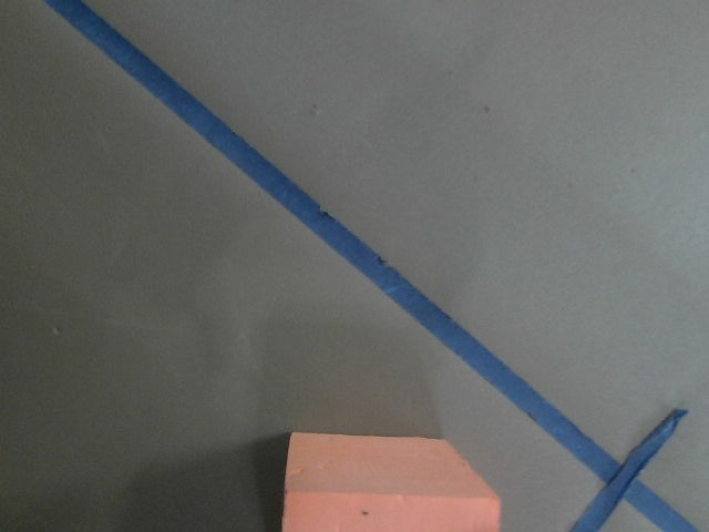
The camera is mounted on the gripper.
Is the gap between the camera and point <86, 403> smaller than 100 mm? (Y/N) N.
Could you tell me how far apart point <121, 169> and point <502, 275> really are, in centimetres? The actual distance between point <121, 169> and point <502, 275> is close to 15.6 cm.
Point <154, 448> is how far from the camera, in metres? Along the camera's viewing axis, point <154, 448> is 0.197 m out.
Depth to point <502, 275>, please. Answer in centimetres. The depth of point <502, 275> is 21.1 cm.
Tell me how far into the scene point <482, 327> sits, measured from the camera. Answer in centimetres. In this image, the depth of point <482, 327> is roughly 21.0 cm.
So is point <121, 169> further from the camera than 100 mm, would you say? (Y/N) Y.
